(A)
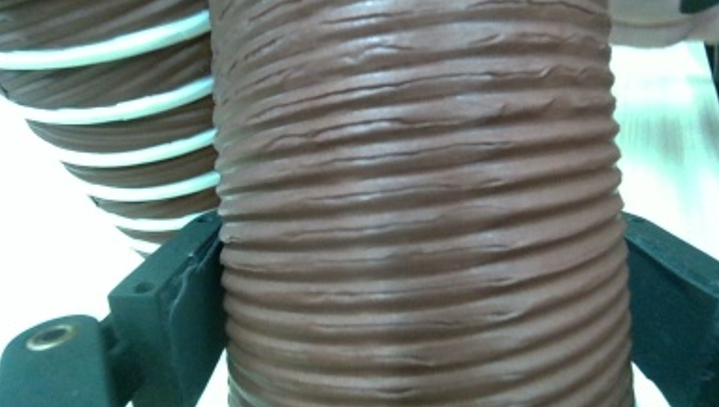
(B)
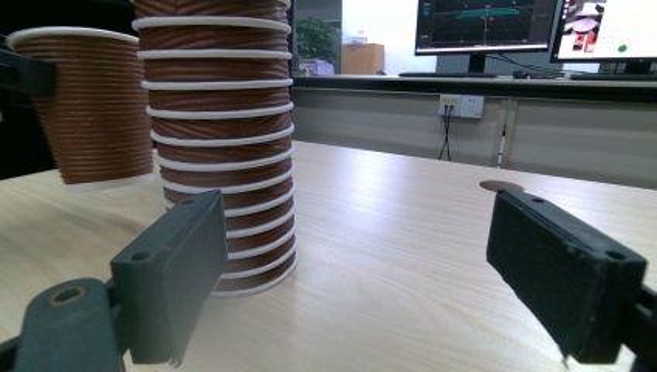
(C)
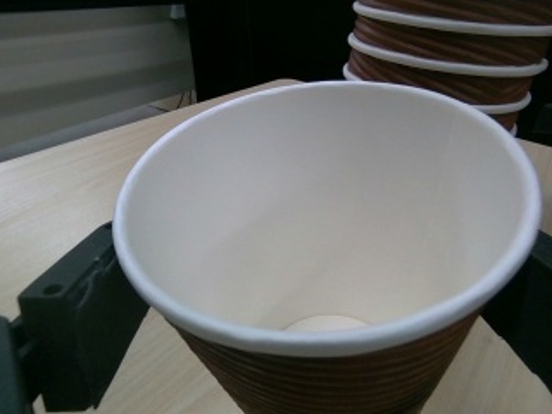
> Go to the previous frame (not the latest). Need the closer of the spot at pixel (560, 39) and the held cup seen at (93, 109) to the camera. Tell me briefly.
The held cup seen at (93, 109) is the nearer one.
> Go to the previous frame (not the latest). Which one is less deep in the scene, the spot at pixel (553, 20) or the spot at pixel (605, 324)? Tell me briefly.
The spot at pixel (605, 324), I think.
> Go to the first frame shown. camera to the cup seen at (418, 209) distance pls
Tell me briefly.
55 mm.
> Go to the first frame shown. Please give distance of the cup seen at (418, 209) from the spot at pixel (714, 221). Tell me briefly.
Best guess: 228 mm.
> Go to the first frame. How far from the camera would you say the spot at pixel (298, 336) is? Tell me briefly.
Estimated at 61 mm.
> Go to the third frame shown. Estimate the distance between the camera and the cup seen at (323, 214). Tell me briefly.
126 mm from the camera.
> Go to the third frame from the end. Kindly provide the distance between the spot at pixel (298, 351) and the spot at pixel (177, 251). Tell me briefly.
Roughly 32 mm.
